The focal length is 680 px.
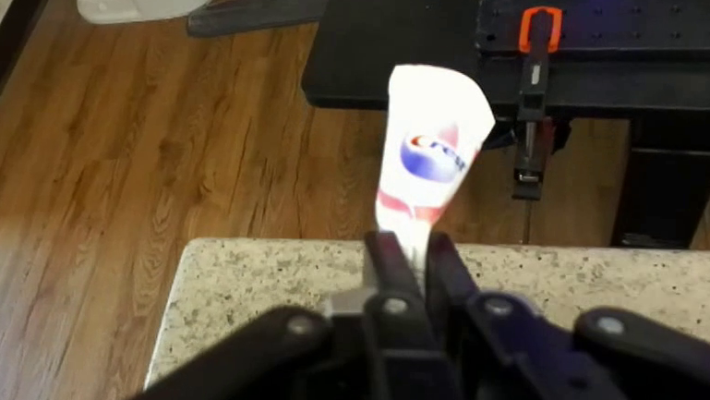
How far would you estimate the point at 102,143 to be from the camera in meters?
1.662

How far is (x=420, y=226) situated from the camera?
6.74 inches

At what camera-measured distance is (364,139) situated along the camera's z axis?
151.0 centimetres

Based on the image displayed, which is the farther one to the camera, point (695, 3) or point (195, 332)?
point (695, 3)

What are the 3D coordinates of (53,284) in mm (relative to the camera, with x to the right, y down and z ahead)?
(-683, 190, 1469)

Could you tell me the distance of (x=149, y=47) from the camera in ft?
5.959

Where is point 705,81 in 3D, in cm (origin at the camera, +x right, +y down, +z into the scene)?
(24.1, -8.2, 49.9)

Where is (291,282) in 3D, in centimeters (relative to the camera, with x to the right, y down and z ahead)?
(-4.1, 5.2, 42.3)

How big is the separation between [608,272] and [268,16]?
4.949 ft

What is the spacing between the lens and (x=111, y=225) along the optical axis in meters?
1.523

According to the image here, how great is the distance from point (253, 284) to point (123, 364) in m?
1.034

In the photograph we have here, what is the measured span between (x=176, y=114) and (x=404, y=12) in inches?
46.41

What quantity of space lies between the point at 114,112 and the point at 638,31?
4.790 feet

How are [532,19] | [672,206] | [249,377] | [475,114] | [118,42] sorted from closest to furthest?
[249,377], [475,114], [532,19], [672,206], [118,42]

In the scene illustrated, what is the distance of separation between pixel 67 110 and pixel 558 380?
1.852 meters

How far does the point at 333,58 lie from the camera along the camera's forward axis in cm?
58.2

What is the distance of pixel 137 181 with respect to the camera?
1578mm

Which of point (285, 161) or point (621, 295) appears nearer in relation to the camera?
point (621, 295)

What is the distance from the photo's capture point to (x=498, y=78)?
536 millimetres

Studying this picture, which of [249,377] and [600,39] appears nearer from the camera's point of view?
[249,377]

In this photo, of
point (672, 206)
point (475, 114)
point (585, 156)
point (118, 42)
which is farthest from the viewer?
point (118, 42)

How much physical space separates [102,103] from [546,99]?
148.2 cm

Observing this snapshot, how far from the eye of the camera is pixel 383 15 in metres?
0.596
